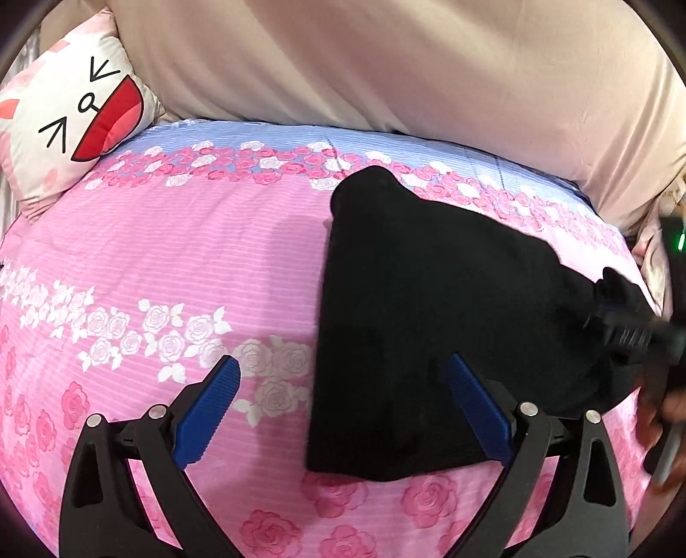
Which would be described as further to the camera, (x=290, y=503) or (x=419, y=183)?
(x=419, y=183)

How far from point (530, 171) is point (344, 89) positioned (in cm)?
41.6

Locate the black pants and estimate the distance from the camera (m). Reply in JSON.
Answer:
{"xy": [432, 326], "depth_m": 0.145}

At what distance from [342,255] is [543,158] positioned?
492 millimetres

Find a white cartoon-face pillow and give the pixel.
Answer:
(73, 125)

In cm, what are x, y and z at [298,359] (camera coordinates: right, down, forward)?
(-2.7, 5.1, 16.2)

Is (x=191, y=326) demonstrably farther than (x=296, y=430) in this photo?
Yes

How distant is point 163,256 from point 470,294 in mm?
250

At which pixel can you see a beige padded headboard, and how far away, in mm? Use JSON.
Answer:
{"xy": [385, 65], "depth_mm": 278}

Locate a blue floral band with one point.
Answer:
(266, 146)

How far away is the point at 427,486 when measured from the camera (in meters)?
0.115

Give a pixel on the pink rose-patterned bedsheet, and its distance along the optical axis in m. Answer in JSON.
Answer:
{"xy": [180, 258], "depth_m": 0.200}

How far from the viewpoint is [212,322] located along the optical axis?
16.8 cm

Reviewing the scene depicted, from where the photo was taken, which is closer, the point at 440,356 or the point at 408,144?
the point at 440,356

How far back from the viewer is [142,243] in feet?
0.670

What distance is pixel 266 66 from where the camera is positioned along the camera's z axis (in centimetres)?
30.5

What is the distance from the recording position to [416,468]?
10.8 cm

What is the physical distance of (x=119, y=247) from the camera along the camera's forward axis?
7.74 inches

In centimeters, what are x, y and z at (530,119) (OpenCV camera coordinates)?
(31.1, -26.1, 29.1)

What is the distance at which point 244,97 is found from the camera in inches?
14.17

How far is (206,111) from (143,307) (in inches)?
16.72

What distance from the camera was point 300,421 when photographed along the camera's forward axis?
0.450 ft
